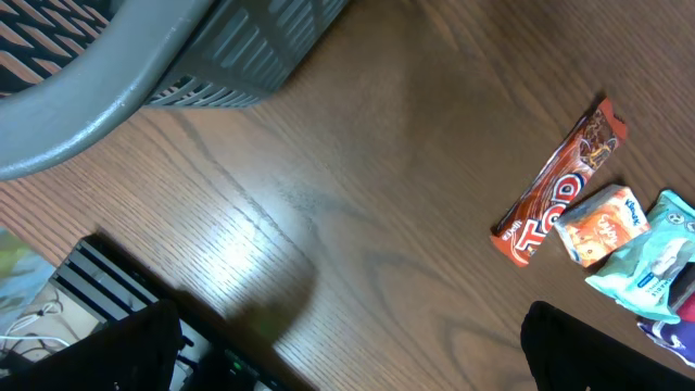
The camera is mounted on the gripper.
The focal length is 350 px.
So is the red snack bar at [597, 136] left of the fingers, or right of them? Right
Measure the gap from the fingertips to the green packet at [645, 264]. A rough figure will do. 373 millimeters
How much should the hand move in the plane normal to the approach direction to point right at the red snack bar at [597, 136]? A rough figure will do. Right 236 millimeters, down 23 millimeters
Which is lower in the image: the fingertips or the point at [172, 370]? The point at [172, 370]
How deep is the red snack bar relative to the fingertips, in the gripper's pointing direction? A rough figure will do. 255 millimeters
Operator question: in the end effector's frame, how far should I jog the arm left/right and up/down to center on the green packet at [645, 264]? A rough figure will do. Right 284 millimeters, down 134 millimeters
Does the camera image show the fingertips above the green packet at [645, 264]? No
